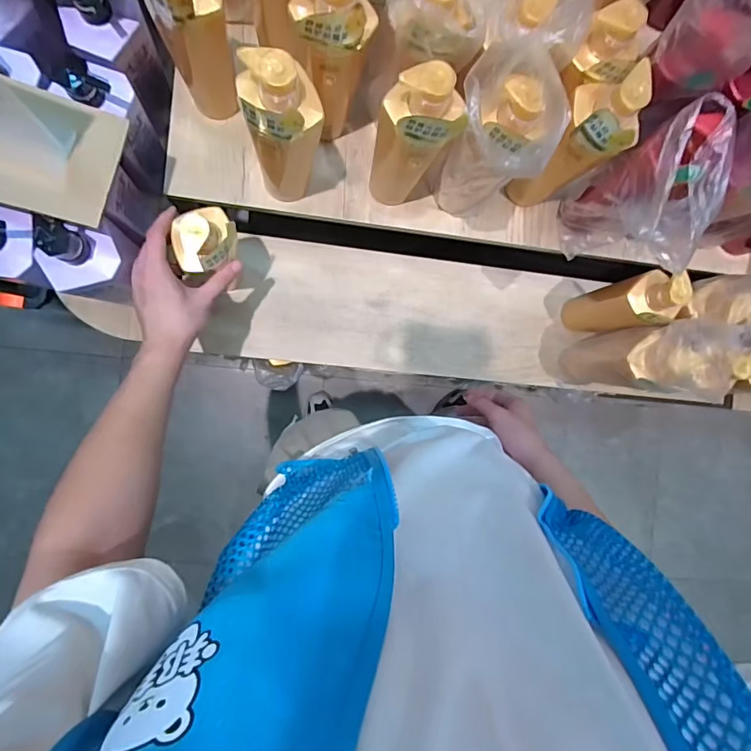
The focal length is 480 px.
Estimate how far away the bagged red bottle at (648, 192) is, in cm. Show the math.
Edges: (563, 254), (736, 112)
Actual size: about 27.4 cm
Size in pixels = sqrt((736 - 563)^2 + (254 - 112)^2) = 224 px
Distance from the camera = focal length * actual size / size in pixels = 480 * 27.4 / 224 = 58.7 cm
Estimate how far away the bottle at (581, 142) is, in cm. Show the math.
Edges: (506, 186), (652, 93)
Actual size: about 21.2 cm
Size in pixels = sqrt((652 - 506)^2 + (186 - 93)^2) = 173 px
Distance from the camera = focal length * actual size / size in pixels = 480 * 21.2 / 173 = 58.8 cm
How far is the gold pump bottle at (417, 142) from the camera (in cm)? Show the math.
Edges: (456, 74), (369, 186)
Actual size: about 16.4 cm
Size in pixels = sqrt((456 - 369)^2 + (186 - 74)^2) = 142 px
Distance from the camera = focal length * actual size / size in pixels = 480 * 16.4 / 142 = 55.4 cm
